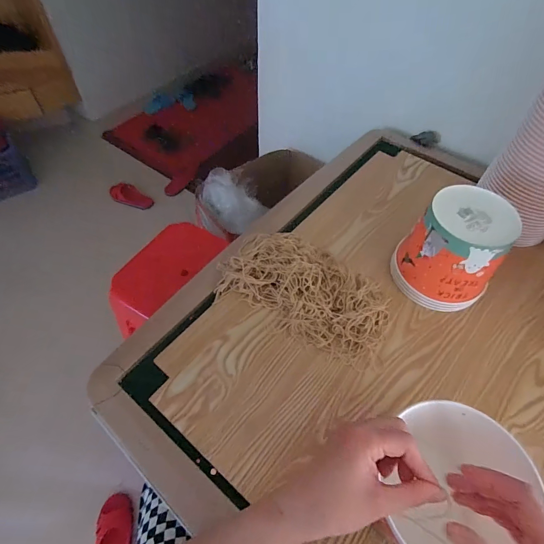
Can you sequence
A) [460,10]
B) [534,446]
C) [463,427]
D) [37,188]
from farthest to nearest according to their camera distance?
[37,188] → [460,10] → [534,446] → [463,427]

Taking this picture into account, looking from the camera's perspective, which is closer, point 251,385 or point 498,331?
point 251,385

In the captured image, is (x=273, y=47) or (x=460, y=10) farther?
(x=273, y=47)

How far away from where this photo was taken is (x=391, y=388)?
533mm

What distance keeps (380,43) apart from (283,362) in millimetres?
866

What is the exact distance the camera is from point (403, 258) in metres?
0.615

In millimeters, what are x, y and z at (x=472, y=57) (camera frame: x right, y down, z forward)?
(447, -478, 780)

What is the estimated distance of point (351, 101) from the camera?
105.2 centimetres

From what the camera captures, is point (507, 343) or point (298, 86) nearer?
point (507, 343)

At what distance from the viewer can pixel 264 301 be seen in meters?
0.602

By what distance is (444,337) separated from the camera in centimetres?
58.2

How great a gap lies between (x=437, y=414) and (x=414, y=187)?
0.528m

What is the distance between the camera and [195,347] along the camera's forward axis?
22.14 inches

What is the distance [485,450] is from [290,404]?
0.805 feet

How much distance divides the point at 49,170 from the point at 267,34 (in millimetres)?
820

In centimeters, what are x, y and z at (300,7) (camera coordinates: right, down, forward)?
(7.6, -71.3, 94.5)

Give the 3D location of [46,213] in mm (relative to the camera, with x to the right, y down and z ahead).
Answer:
(-758, -198, 1178)

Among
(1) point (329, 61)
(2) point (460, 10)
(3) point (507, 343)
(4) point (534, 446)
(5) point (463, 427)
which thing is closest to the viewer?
(5) point (463, 427)

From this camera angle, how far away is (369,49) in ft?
3.078

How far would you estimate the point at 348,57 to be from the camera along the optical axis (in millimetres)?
982

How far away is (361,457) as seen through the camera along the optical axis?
0.268m

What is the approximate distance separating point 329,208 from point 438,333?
325mm

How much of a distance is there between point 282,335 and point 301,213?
301mm
